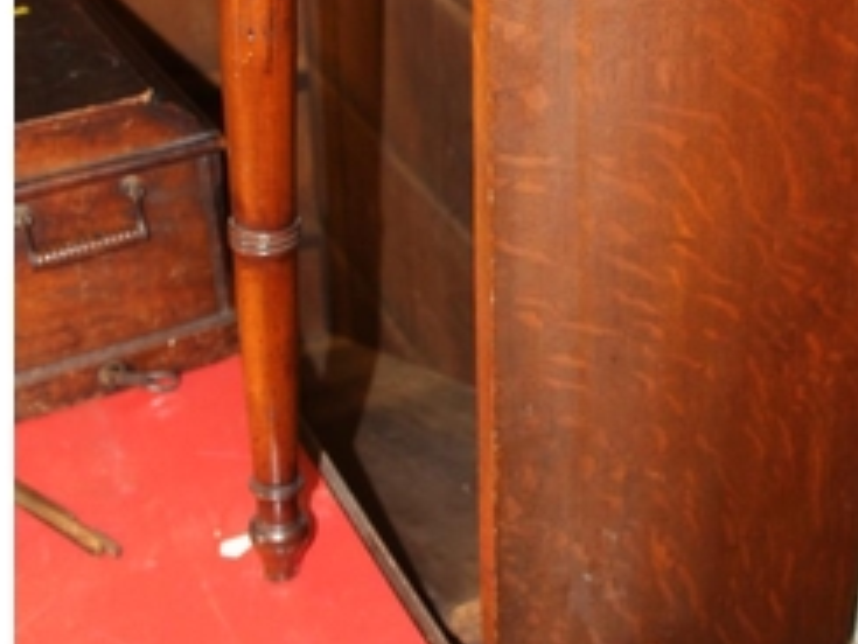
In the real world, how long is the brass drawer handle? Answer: Around 0.10 meters, longest side.
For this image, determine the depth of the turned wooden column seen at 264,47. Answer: About 1.45 meters from the camera.
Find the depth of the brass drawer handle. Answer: Roughly 1.82 meters.
